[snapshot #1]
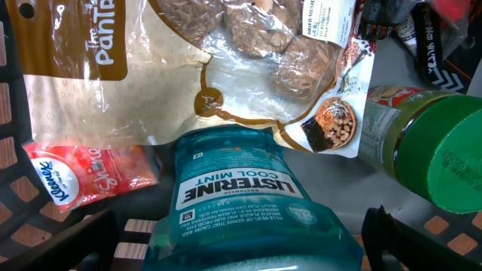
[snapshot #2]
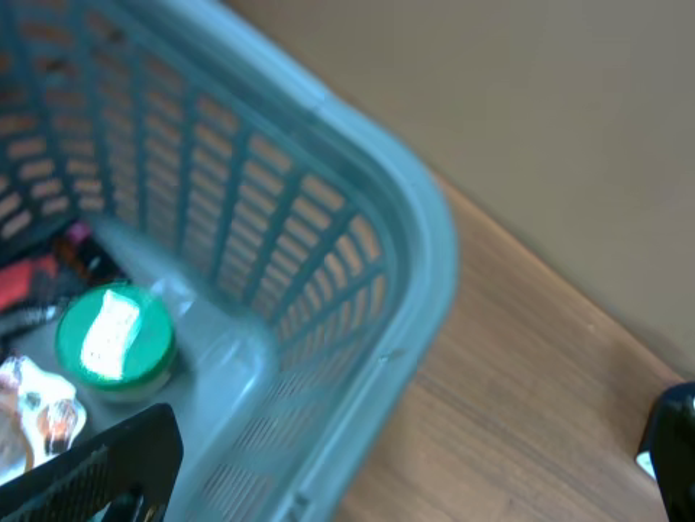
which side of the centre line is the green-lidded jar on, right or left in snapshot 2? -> left
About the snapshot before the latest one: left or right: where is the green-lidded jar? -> right
